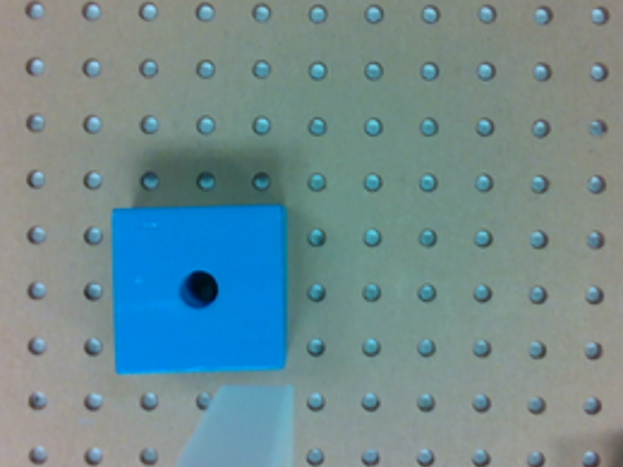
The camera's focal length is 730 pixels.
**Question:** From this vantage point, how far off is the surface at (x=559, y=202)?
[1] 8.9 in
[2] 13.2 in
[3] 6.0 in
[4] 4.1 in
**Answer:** 2

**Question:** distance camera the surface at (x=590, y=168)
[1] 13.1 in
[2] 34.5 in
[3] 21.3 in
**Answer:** 1

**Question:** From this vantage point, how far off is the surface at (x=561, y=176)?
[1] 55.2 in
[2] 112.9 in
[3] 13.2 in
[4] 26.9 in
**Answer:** 3

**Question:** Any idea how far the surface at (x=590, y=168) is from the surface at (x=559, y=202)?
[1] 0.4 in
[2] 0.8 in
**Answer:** 2

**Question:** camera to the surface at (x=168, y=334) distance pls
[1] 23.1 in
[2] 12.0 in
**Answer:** 2

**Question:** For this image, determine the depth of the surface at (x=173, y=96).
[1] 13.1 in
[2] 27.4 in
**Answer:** 1

